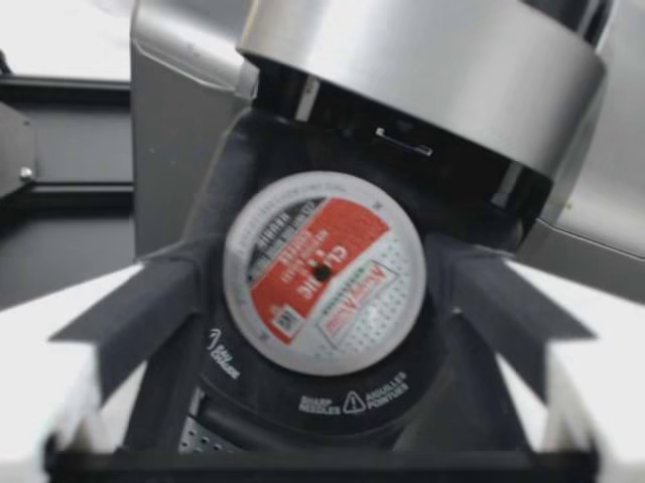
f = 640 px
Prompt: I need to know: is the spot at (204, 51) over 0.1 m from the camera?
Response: Yes.

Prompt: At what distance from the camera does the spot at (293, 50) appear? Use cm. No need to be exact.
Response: About 15 cm.

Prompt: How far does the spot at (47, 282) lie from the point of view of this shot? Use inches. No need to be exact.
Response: About 20 in.

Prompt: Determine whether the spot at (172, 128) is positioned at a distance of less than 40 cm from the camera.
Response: Yes.

